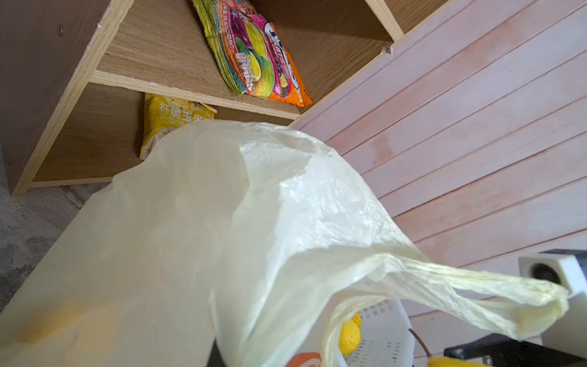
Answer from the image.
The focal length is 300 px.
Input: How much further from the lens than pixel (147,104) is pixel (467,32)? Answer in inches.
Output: Approximately 13.2in.
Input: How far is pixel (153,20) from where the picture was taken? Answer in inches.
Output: Approximately 9.7in.
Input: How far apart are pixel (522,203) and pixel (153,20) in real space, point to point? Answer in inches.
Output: Approximately 29.1in.
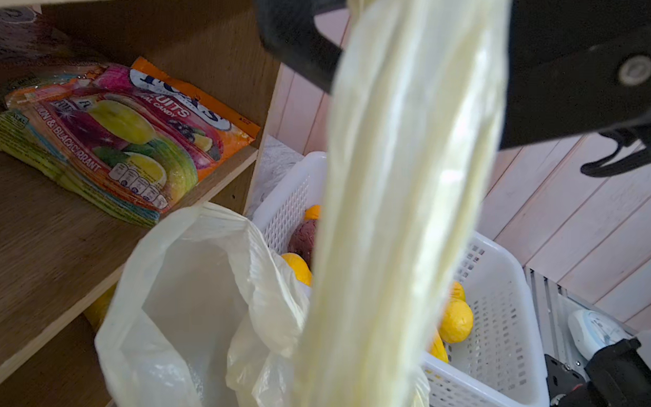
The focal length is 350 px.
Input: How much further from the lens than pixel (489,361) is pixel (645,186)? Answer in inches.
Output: Approximately 7.1in.
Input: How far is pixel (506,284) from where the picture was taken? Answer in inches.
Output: Approximately 19.8in.
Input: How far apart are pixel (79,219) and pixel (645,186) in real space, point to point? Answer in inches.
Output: Approximately 31.5in.
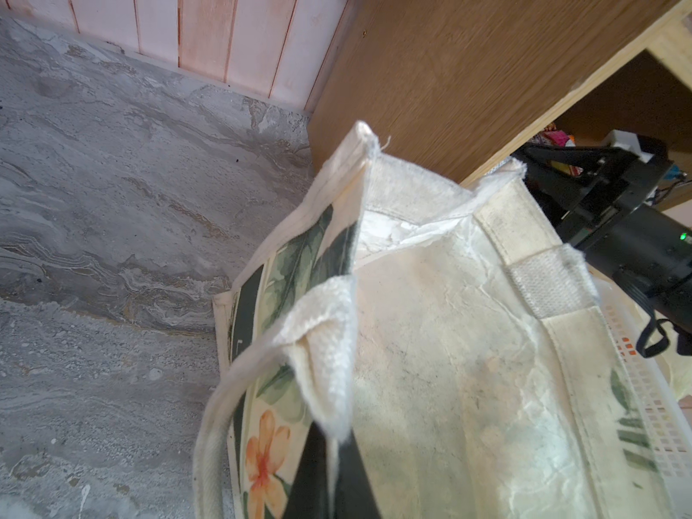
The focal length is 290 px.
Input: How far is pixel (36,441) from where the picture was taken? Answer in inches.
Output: Approximately 8.0in.
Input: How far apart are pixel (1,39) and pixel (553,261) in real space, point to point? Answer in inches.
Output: Approximately 22.8in.
